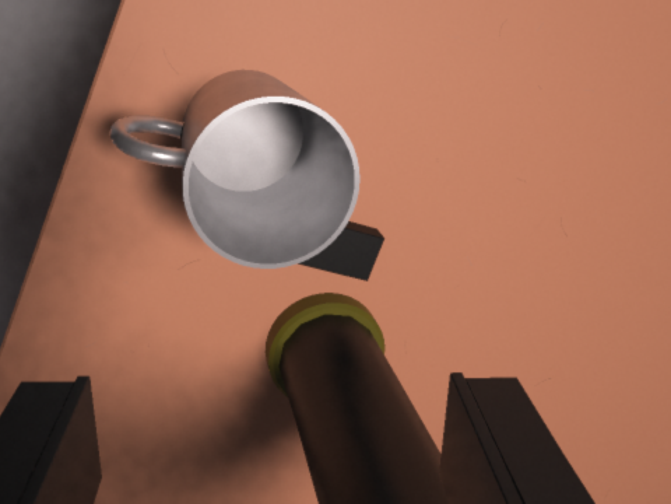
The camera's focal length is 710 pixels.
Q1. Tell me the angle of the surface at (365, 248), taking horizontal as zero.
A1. 0 degrees

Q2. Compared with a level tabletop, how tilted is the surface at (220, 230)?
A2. 88 degrees

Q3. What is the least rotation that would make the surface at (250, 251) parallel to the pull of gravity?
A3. 2 degrees

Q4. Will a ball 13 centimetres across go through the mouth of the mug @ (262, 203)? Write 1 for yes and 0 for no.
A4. 0

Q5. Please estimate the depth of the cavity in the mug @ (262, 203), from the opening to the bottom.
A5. 11 centimetres

